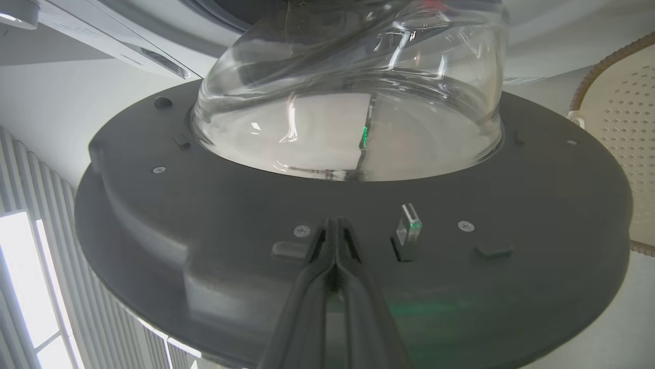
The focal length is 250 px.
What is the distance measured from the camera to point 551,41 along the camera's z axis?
32.5 cm

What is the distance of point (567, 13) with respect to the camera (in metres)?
0.261
